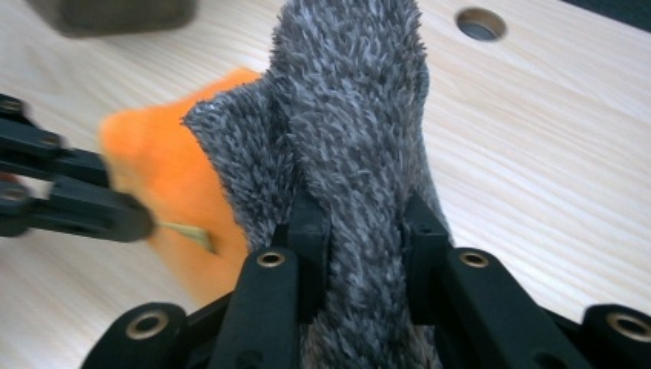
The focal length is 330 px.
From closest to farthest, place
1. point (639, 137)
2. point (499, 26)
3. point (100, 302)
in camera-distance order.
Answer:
point (100, 302) → point (639, 137) → point (499, 26)

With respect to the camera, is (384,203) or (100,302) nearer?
(384,203)

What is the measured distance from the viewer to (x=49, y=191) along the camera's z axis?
4.71 inches

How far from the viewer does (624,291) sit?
8.23 inches

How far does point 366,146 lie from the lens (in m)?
0.08

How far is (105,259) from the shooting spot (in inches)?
7.97

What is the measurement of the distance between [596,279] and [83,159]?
0.29 metres

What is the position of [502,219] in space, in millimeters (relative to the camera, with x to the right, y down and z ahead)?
(122, 24, 228)

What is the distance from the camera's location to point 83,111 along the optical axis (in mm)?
252

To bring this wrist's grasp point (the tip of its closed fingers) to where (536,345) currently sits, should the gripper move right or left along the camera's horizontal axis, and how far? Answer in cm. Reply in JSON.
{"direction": "right", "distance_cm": 2.2}

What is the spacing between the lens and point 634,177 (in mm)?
249

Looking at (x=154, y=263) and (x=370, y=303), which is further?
(x=154, y=263)

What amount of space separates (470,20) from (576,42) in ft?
0.33

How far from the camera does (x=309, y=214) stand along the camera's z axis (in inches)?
3.12

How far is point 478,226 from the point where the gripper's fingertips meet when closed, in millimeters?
149

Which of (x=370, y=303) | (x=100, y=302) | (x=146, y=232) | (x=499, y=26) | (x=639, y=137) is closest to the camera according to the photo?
(x=370, y=303)

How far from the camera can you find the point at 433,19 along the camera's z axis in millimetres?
321

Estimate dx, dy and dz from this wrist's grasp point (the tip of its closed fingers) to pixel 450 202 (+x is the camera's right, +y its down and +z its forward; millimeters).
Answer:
(79, 6, 120)

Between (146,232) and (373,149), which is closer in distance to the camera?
(373,149)

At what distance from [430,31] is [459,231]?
19.7 centimetres

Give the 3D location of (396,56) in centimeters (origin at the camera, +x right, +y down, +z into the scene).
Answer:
(1.8, -3.1, 8.1)

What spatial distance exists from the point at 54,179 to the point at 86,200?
2.7cm

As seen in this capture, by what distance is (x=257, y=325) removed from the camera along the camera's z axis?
52mm

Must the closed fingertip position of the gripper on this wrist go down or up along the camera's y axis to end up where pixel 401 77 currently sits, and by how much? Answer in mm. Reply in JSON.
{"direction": "up", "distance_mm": 33}

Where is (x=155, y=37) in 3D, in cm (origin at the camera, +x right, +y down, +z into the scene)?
(-14.9, -12.9, 29.2)

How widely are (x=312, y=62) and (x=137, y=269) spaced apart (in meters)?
0.18

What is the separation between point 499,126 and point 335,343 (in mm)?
248
